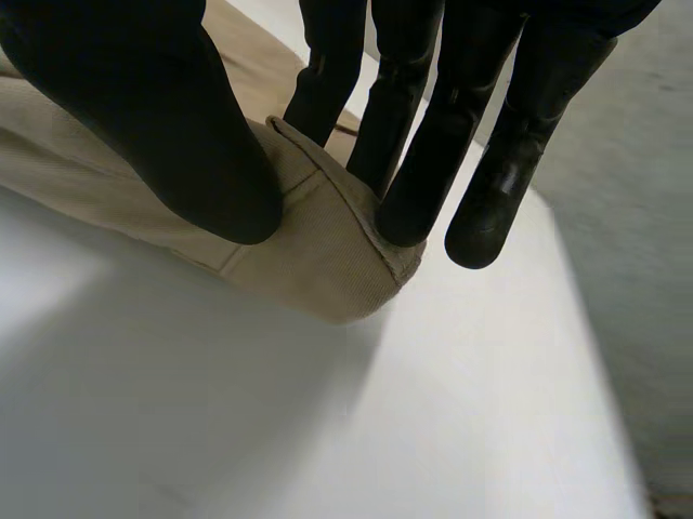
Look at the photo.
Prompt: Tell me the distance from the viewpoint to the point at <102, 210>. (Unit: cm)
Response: The depth is 14.2 centimetres.

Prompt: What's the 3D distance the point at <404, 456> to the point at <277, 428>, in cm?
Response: It comes to 5.9 centimetres.

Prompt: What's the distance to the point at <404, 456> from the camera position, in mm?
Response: It's 174 millimetres away.

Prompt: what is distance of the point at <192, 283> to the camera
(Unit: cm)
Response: I'd say 16.7 centimetres.

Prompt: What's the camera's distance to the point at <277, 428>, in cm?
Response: Roughly 14.7 centimetres.

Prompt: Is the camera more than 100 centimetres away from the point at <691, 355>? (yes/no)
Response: no

